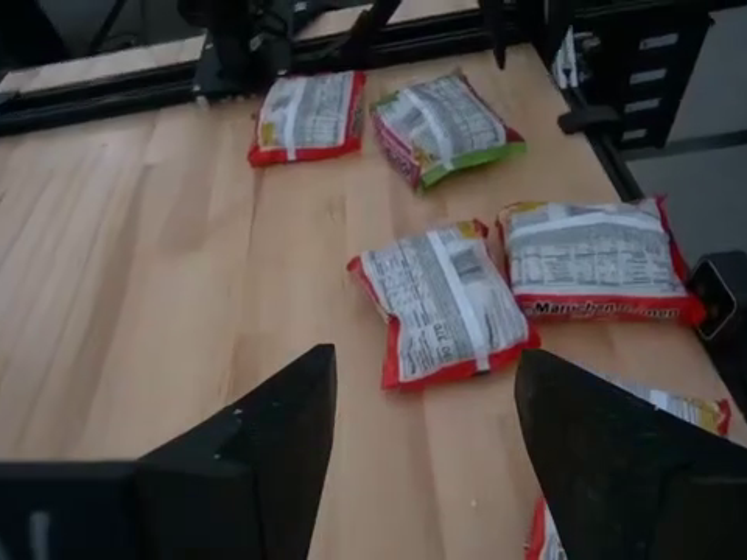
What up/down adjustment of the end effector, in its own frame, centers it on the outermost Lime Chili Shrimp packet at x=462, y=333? 9.2 centimetres down
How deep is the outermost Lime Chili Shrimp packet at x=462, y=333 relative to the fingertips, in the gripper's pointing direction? about 21.3 centimetres
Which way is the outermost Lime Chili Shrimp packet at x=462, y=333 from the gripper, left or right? right
